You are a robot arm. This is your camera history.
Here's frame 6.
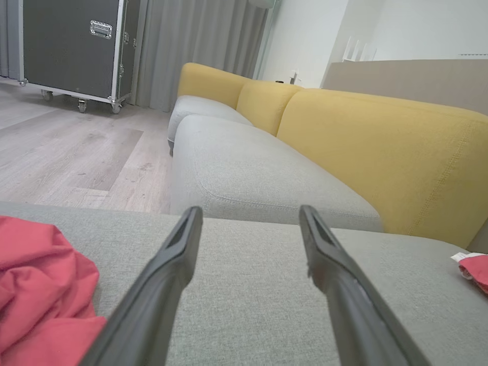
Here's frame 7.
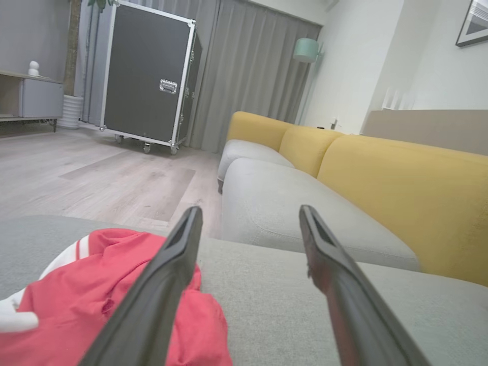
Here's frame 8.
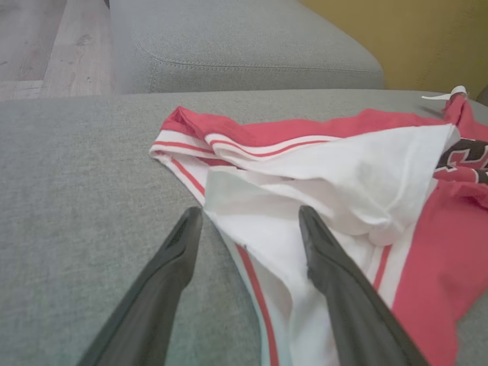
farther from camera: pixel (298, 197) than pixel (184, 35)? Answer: Nope
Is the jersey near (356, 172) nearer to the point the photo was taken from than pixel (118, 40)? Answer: Yep
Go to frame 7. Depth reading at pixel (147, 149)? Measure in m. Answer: Pixel (147, 149) appears at a camera distance of 2.55 meters.
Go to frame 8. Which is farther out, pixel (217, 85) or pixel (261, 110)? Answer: Between pixel (217, 85) and pixel (261, 110), the more distant from the lens is pixel (217, 85).
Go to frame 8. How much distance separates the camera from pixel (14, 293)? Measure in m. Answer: The range from the camera to pixel (14, 293) is 0.10 meters.
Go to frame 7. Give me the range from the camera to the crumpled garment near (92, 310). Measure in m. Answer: By my estimate, the crumpled garment near (92, 310) is 0.19 meters from the camera.
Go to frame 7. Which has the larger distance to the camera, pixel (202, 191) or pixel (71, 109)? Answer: Of pixel (202, 191) and pixel (71, 109), the more remote from the camera is pixel (71, 109).
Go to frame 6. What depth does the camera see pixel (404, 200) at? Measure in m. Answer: The photo places pixel (404, 200) at a depth of 0.70 meters.
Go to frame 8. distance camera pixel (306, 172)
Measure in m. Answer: The range from the camera to pixel (306, 172) is 0.12 meters.
